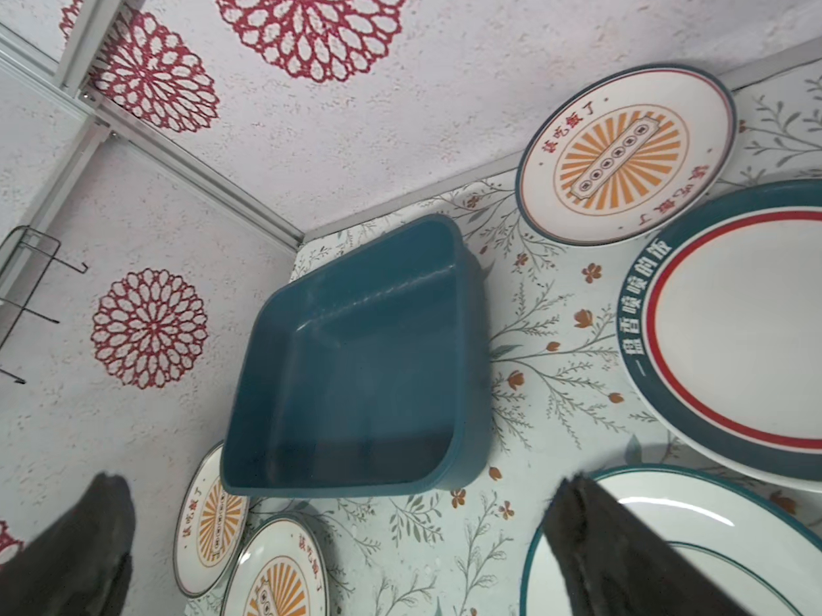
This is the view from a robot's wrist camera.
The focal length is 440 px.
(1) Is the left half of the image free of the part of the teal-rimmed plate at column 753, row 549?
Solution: yes
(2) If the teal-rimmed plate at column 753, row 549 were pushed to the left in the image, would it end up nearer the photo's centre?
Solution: yes
